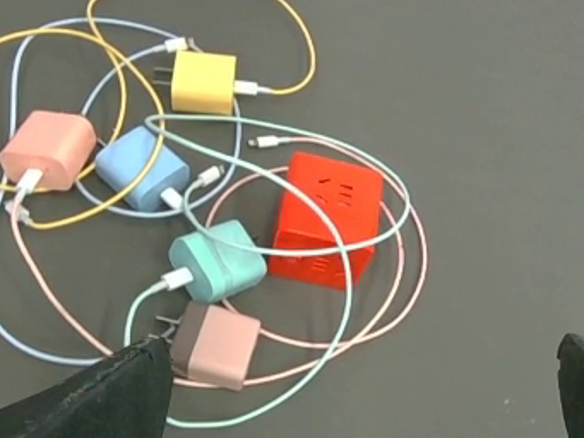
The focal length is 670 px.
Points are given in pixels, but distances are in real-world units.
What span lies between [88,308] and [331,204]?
15.8cm

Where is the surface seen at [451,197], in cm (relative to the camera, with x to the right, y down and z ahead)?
(12.1, -1.6, 50.2)

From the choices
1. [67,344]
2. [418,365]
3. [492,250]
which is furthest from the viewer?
[492,250]

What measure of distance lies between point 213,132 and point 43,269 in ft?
0.50

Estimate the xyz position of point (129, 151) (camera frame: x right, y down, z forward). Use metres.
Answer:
(-0.102, -0.042, 0.442)

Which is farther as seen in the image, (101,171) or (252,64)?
(252,64)

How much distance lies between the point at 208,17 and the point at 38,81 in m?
0.14

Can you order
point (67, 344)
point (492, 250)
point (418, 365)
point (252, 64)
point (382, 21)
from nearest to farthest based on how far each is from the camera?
point (67, 344) < point (418, 365) < point (492, 250) < point (252, 64) < point (382, 21)

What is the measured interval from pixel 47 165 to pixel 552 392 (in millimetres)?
355

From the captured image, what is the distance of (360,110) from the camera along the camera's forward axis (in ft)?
1.74

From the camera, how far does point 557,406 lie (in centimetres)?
42.6

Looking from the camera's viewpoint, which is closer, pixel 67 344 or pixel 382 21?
pixel 67 344

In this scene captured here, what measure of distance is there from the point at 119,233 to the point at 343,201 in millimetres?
145

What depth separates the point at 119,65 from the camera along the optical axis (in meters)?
0.49

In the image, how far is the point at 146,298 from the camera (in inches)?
16.53

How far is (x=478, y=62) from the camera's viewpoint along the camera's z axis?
22.96 inches

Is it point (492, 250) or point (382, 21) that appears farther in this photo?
point (382, 21)

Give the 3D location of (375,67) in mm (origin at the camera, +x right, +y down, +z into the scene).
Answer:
(70, -124, 557)

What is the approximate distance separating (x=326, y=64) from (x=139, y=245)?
219mm

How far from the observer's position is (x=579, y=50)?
24.33 inches

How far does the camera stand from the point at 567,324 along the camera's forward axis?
0.46m

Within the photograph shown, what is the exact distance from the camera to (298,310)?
0.43m

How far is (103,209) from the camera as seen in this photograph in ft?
1.39
